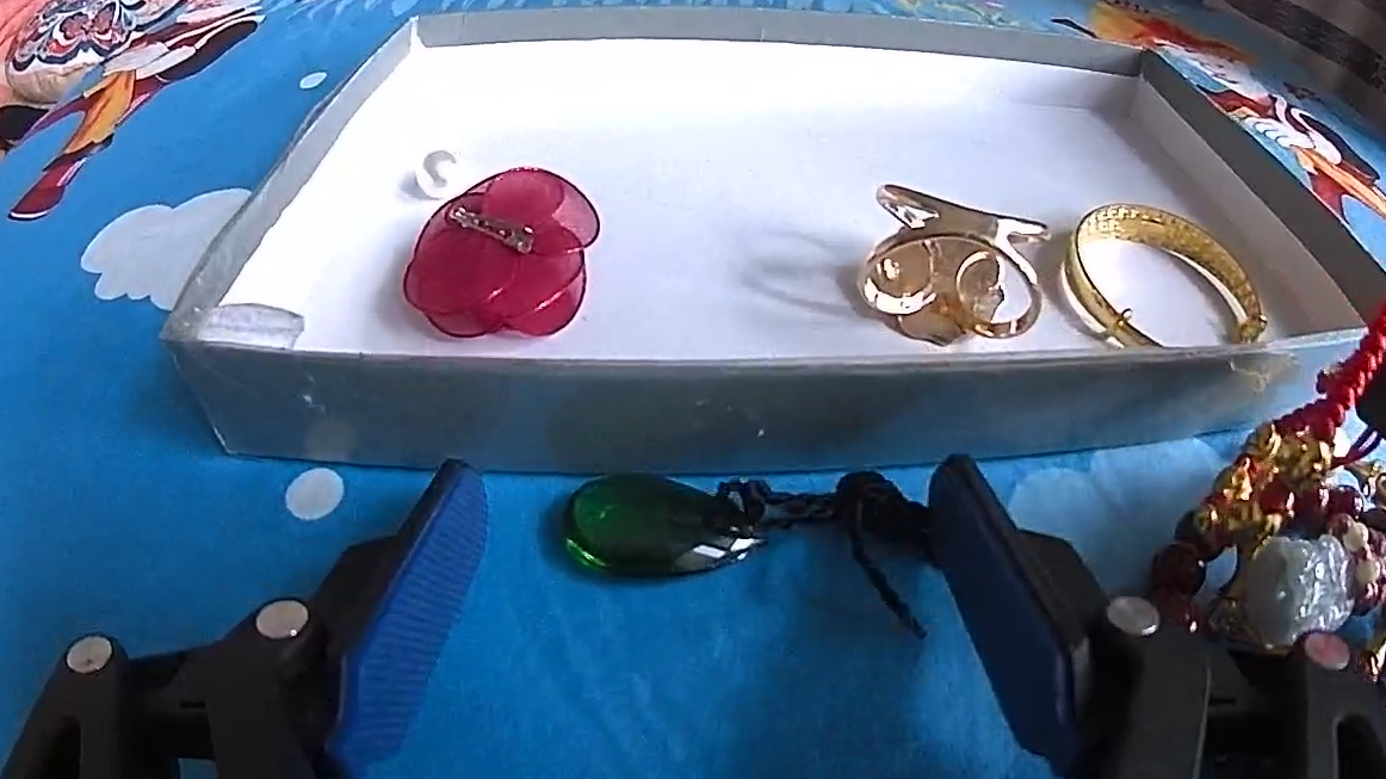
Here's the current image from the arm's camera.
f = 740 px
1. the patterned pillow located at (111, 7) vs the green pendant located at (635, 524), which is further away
the patterned pillow
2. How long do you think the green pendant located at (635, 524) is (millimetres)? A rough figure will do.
31 mm
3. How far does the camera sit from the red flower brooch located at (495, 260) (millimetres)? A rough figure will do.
147 mm
